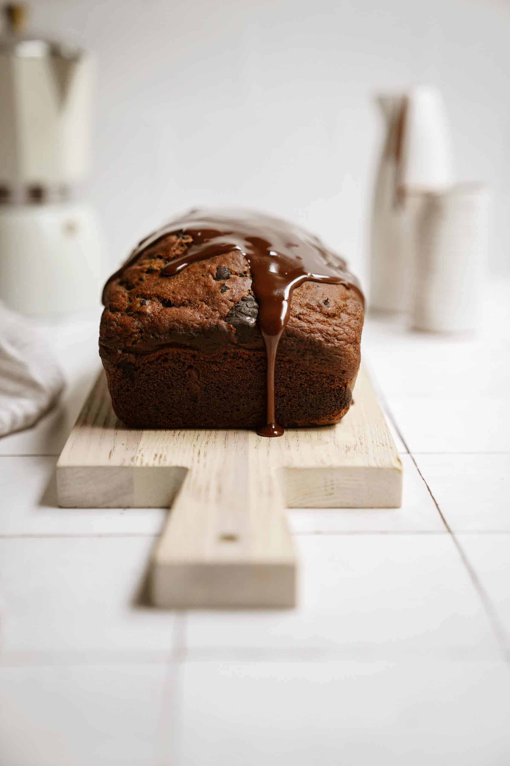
camera-to-chocolate glazed loaf at (230, 328) distance ... 48.4 cm.
the wooden cutting board at (228, 494)–the spot at pixel (489, 603) distance ... 10.9 cm.
lens-to-white ceramic jug at (393, 184) distance ... 74.8 cm.
estimated 3D distance, the white ceramic jug at (393, 184) to the chocolate glazed loaf at (230, 328) ... 30.4 cm.
extra depth of the spot at pixel (266, 182) over the wooden cutting board at (228, 494) ... 49.4 cm.
point-to-point distance the spot at pixel (492, 647)–the spot at pixel (386, 226) ... 42.1 cm.
